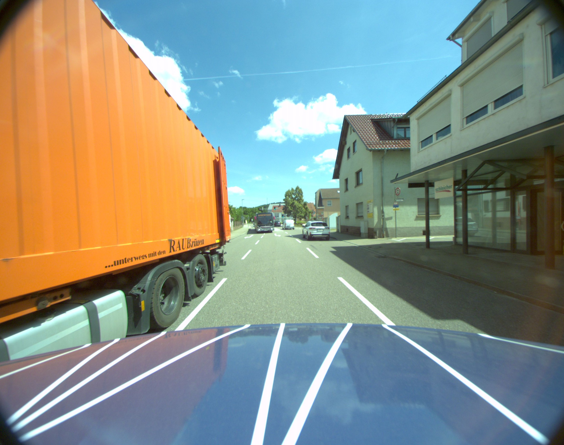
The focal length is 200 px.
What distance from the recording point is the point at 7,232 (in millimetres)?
1348

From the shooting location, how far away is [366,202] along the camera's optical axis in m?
16.2

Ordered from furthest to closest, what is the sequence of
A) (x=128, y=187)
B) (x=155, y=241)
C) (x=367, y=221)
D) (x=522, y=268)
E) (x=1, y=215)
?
(x=367, y=221)
(x=522, y=268)
(x=155, y=241)
(x=128, y=187)
(x=1, y=215)

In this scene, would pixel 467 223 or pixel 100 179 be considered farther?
pixel 467 223

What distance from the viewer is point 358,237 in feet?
59.9

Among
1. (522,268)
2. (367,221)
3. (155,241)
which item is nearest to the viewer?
(155,241)

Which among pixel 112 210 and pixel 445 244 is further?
pixel 445 244

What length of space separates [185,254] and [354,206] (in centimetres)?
1774

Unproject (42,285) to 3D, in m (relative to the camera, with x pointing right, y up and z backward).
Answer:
(-1.82, -0.46, -1.50)

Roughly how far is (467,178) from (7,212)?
11238 mm

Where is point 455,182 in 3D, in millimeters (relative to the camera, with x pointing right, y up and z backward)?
(8177, 2001, -9395)

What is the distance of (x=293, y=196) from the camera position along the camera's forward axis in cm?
5580

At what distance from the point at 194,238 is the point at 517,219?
11096 millimetres

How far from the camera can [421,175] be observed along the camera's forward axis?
7.86 metres

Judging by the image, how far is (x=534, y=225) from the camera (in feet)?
22.6

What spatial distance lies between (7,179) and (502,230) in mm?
12457

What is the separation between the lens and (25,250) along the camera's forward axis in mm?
1438

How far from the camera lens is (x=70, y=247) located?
5.73 feet

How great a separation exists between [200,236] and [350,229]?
18066mm

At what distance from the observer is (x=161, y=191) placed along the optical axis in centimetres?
316

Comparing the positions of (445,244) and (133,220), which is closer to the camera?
(133,220)

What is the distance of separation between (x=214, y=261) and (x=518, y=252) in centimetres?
1083

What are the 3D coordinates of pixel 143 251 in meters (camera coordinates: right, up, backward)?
(-1.87, -0.36, -2.65)
